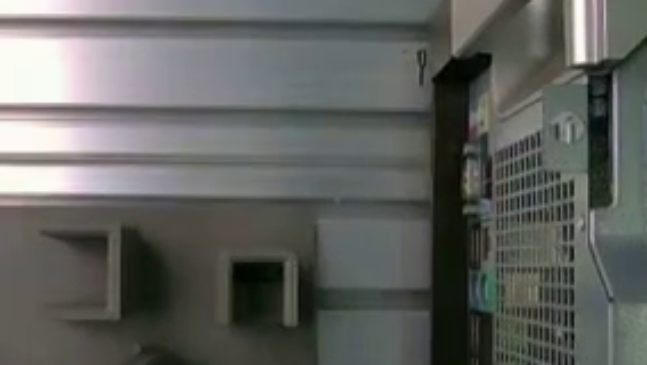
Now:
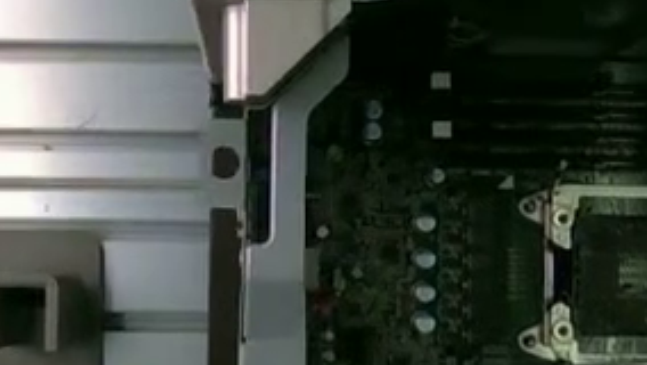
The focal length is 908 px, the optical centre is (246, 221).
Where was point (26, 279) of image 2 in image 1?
[266, 254]
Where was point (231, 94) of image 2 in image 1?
[578, 59]
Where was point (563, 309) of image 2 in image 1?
out of view
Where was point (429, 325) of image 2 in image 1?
out of view
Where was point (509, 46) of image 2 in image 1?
out of view
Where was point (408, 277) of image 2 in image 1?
hidden
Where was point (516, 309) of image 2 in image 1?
out of view
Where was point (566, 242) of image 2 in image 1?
out of view
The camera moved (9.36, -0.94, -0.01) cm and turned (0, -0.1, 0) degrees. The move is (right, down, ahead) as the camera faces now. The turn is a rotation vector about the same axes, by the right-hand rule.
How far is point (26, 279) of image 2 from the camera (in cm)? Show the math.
In image 1: (266, 254)
Lens distortion: small
Corrected for the turn = (266, 254) rotated by (0, 0.1, 0) degrees = (268, 254)
Parallax in x = 268 − 26 = 242 px
Pixels from centre = 268 − 246 = 22 px
Depth = (focal length × move right − pixels from centre × move ahead) ÷ parallax = (908 × 9.36 − 22 × (-0.01)) ÷ 242 = (8498.88 − (-0.22)) ÷ 242 = 8499.1 ÷ 242 = 35.1 cm
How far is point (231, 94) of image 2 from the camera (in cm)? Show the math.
In image 1: (578, 59)
Lens distortion: small
Corrected for the turn = (578, 59) rotated by (0, 0.1, 0) degrees = (580, 59)
Parallax in x = 580 − 231 = 349 px
Pixels from centre = 580 − 246 = 334 px
Depth = (focal length × move right − pixels from centre × move ahead) ÷ parallax = (908 × 9.36 − 334 × (-0.01)) ÷ 349 = (8498.88 − (-3.34)) ÷ 349 = 8502.22 ÷ 349 = 24.4 cm
